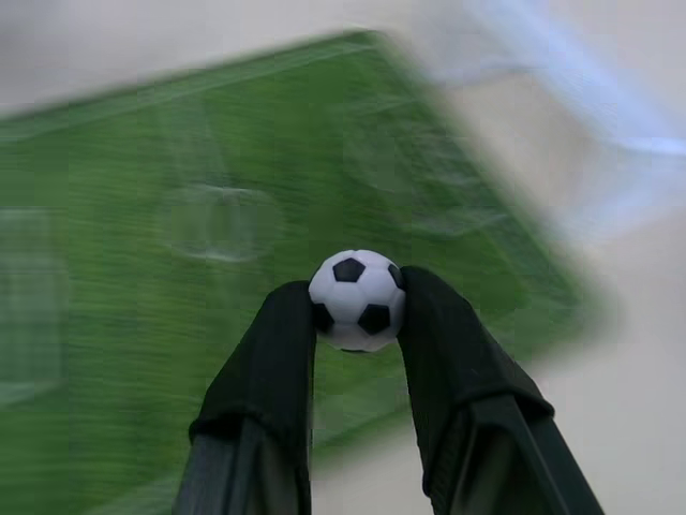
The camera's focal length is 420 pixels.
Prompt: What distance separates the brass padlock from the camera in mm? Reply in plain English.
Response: There isn't a brass padlock in this view.

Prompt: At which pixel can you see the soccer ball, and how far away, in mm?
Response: x=358, y=300, 87 mm

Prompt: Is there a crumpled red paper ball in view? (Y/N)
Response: N

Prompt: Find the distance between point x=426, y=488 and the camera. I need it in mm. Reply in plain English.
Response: In this image, the depth of point x=426, y=488 is roughly 71 mm.

